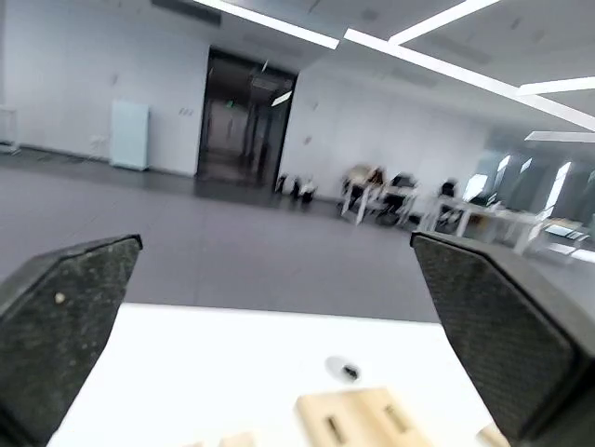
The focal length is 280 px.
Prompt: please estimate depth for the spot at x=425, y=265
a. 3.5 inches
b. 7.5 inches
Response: a

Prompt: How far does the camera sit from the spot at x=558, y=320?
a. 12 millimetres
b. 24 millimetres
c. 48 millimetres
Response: c

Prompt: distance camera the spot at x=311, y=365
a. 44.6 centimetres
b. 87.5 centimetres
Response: a

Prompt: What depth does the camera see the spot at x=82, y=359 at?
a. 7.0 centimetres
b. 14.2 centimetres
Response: a

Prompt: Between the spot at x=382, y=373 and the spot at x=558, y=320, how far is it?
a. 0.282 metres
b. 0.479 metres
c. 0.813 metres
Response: b

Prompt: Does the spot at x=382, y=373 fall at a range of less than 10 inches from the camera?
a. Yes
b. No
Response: b

